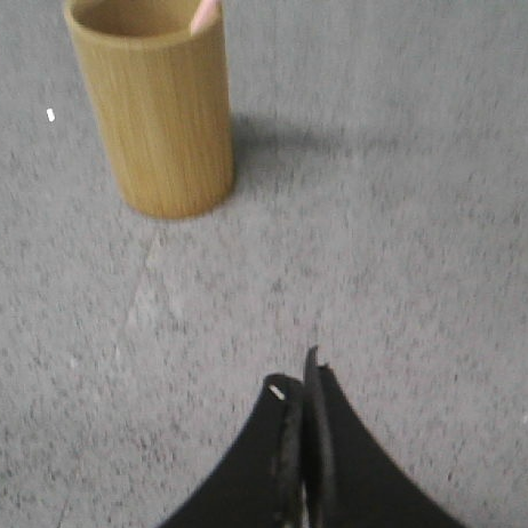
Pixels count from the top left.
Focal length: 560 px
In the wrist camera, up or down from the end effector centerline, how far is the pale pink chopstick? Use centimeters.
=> 8.3 centimeters up.
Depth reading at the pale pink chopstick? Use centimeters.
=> Roughly 28.9 centimeters.
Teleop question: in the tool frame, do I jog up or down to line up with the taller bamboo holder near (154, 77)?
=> For pointing at the taller bamboo holder near (154, 77), the required vertical shift in the gripper's own frame is up.
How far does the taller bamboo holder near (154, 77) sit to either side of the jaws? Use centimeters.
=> Roughly 7.3 centimeters to the left for the taller bamboo holder.
